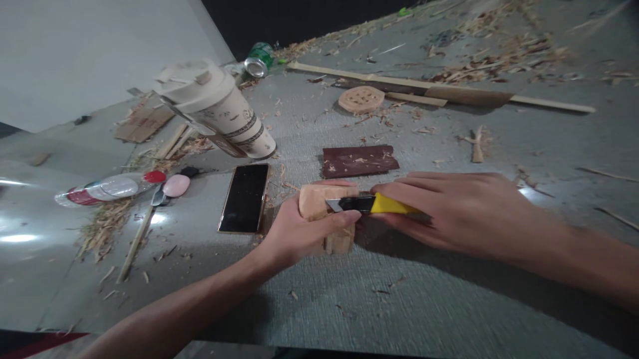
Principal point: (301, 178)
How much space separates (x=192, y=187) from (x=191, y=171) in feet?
0.165

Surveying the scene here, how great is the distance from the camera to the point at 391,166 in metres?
0.236

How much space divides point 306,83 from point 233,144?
318 millimetres

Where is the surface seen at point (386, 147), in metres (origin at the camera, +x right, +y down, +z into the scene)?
(0.139, -0.068, 0.258)

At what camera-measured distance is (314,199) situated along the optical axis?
6.62 inches

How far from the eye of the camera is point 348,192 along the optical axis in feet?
0.570

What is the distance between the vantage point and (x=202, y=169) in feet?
1.149

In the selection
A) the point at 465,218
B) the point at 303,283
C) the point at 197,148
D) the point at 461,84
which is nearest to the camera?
the point at 465,218

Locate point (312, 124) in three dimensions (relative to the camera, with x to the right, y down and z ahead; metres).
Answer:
(0.023, -0.154, 0.333)

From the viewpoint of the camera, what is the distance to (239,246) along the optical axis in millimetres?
250

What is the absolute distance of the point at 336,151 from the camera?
27.2 cm

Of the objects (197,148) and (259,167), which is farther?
(197,148)

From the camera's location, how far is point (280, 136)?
1.112 ft

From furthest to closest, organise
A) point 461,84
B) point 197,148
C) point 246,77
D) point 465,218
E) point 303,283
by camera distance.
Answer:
point 246,77 → point 197,148 → point 461,84 → point 303,283 → point 465,218

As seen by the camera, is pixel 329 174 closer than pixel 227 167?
Yes

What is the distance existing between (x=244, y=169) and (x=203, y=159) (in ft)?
0.451

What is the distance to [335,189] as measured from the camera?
17.0 cm

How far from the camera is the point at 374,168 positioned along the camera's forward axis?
0.792ft

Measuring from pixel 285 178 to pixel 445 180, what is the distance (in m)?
0.216

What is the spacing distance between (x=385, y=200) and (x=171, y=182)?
389 mm

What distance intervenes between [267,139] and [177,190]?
23.6 centimetres

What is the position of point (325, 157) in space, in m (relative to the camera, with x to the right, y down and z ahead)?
(0.043, -0.052, 0.277)

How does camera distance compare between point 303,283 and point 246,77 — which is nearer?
point 303,283
